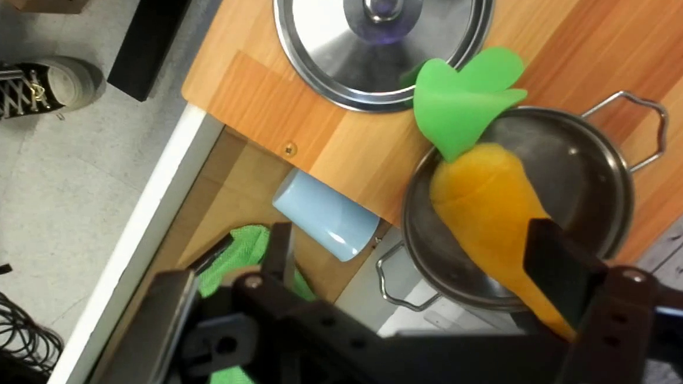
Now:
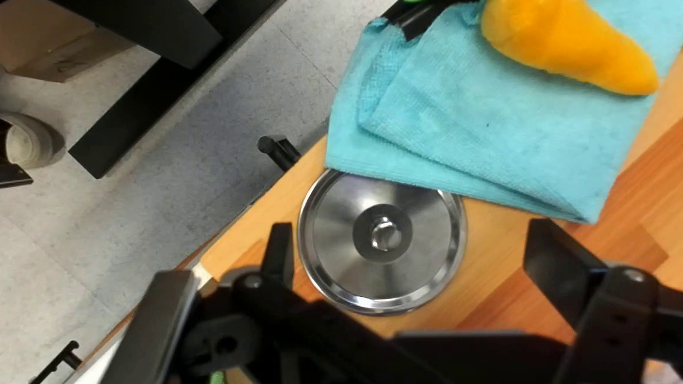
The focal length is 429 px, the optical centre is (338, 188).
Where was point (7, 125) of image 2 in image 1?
[45, 68]
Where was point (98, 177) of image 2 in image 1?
[142, 99]
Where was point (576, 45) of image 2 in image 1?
out of view
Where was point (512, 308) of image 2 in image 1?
[573, 62]
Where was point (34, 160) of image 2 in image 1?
[79, 97]
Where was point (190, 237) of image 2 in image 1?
hidden
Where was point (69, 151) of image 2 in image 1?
[108, 80]
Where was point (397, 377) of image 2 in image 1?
on the gripper
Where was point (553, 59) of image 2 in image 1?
out of view
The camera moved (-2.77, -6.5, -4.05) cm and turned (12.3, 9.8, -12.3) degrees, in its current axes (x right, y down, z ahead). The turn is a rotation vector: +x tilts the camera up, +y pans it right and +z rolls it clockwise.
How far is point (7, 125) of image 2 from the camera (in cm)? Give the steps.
Same point in image 1: (45, 68)
Lens distortion: small
Corrected for the turn = (45, 68) rotated by (-12.3, -9.8, 12.3) degrees = (-29, 81)
Shift in y = 81 − 125 = -44 px
Pixels from centre = 81 − 188 = -107 px
Depth = (focal length × move down − pixels from centre × move ahead) ÷ shift = (429 × (-6.5) − (-107) × (-4.05)) ÷ (-44) = (-2788.5 − 433.35) ÷ (-44) = -3221.85 ÷ (-44) = 73.2 cm
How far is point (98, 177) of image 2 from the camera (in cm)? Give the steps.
Same point in image 1: (142, 99)
Lens distortion: small
Corrected for the turn = (142, 99) rotated by (-12.3, -9.8, 12.3) degrees = (70, 138)
Shift in y = 138 − 177 = -39 px
Pixels from centre = 138 − 188 = -50 px
Depth = (focal length × move down − pixels from centre × move ahead) ÷ shift = (429 × (-6.5) − (-50) × (-4.05)) ÷ (-39) = (-2788.5 − 202.5) ÷ (-39) = -2991 ÷ (-39) = 76.7 cm
